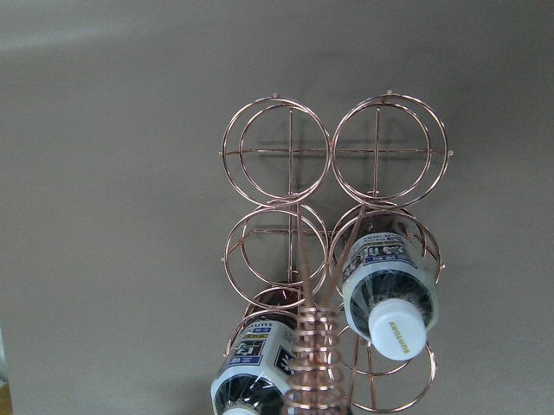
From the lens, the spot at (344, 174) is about 0.432 m away.
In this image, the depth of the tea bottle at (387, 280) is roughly 0.268 m.
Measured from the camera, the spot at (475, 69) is 0.405 m away.
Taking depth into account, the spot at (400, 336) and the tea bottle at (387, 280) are 0.043 m apart.
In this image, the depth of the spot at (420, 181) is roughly 0.418 m.
